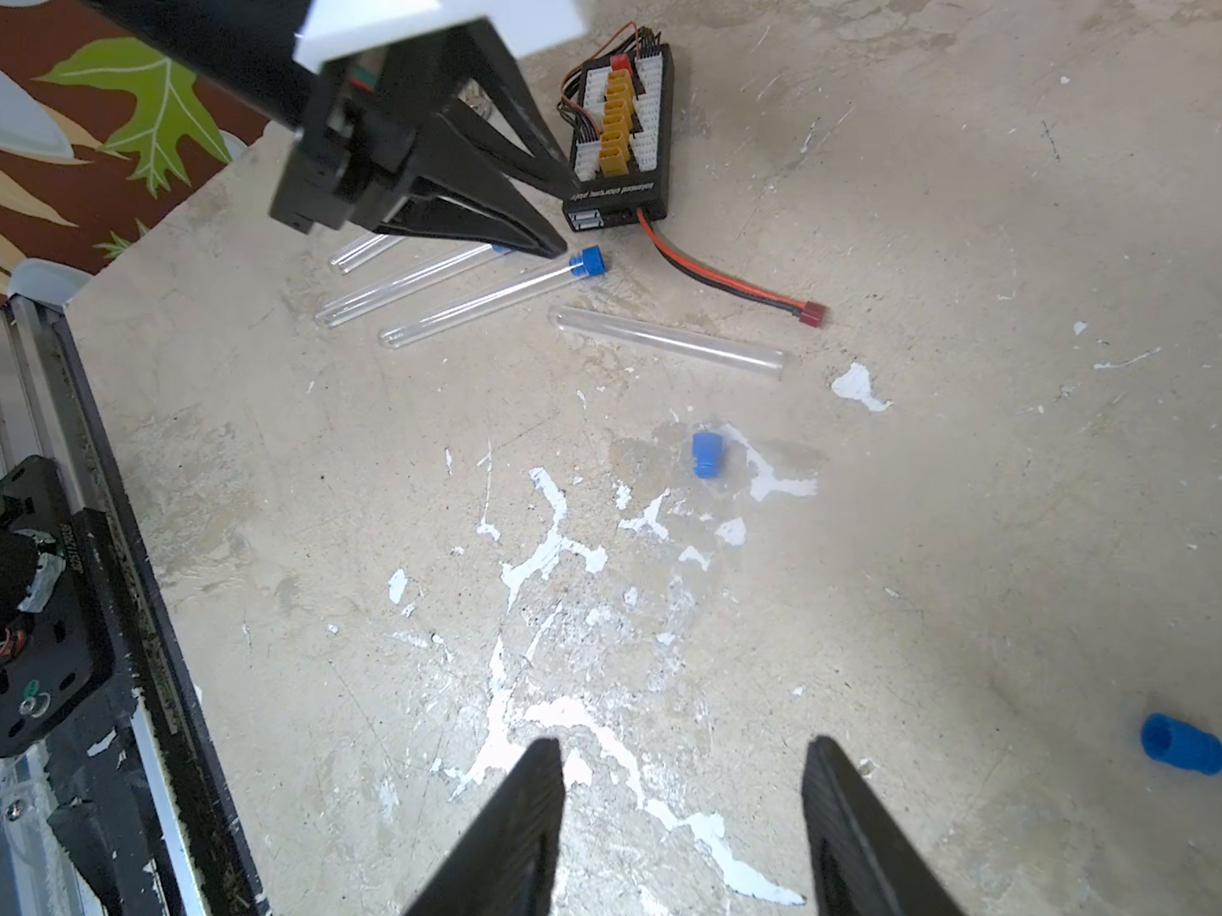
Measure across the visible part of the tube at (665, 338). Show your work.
Physical size ≈ 15.1 cm
Edges: (551, 312), (784, 365)
Apparent size = √((784 - 551)² + (365 - 312)²) = 239 px
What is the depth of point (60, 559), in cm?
34.2
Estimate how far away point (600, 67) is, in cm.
38.8
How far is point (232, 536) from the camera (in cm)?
33.7
